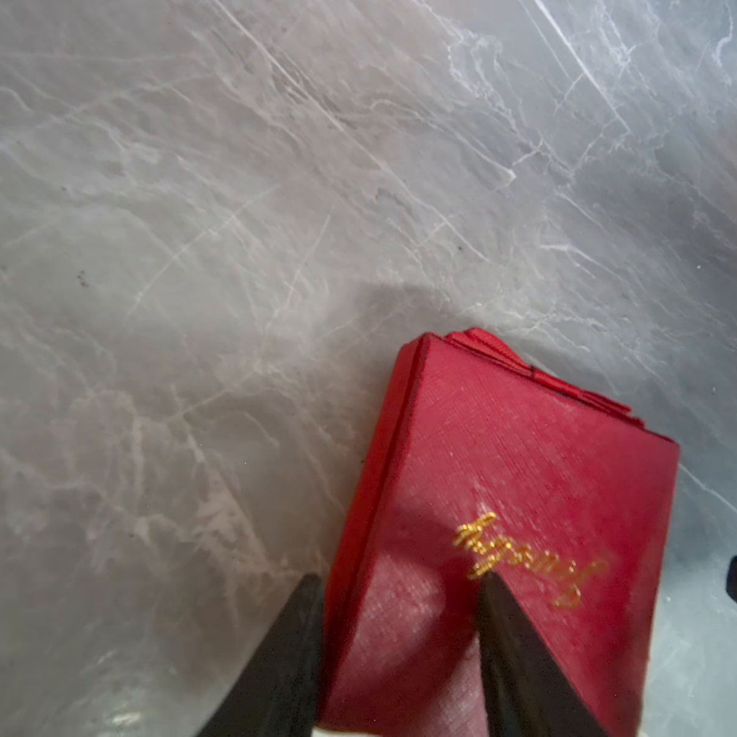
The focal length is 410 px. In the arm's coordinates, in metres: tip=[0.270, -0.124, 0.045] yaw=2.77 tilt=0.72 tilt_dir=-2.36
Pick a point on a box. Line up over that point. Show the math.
Box: at (515, 484)
Where the gripper would land: (404, 594)
Offset right in the image ≈ 0.028 m
Offset up in the image ≈ 0.023 m
Image right, in the arm's axes = (cos(yaw), sin(yaw)) = (cos(2.77), sin(2.77)) = (-0.932, 0.363)
Image up, in the arm's axes = (-sin(yaw), cos(yaw)) = (-0.363, -0.932)
Move = offset right × image right + offset up × image up = 0.028 × (-0.932, 0.363) + 0.023 × (-0.363, -0.932) = (-0.034, -0.011) m
Target = tip + move = (0.270, -0.124) + (-0.034, -0.011) = (0.236, -0.135) m
Distance to move = √((-0.034)² + (-0.011)²) = 0.036 m
Lined up already (within 0.02 m)? 0.036 ≥ 0.02, so no
